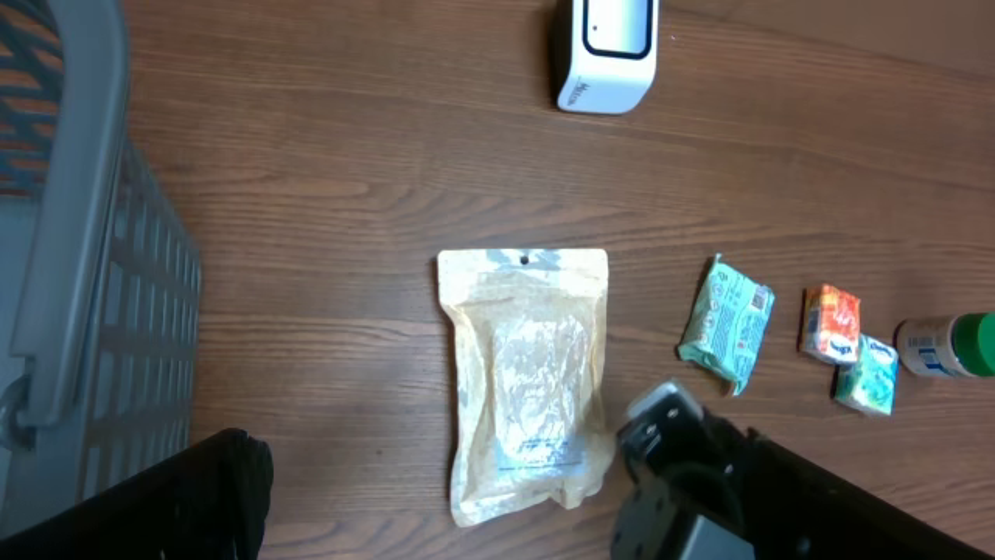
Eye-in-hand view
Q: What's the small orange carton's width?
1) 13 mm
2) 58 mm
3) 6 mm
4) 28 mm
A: 2
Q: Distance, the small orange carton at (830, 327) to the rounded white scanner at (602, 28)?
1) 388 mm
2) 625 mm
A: 1
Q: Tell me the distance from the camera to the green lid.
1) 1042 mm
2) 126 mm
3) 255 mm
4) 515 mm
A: 4
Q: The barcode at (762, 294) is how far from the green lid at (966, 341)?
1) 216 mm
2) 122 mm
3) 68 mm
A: 1
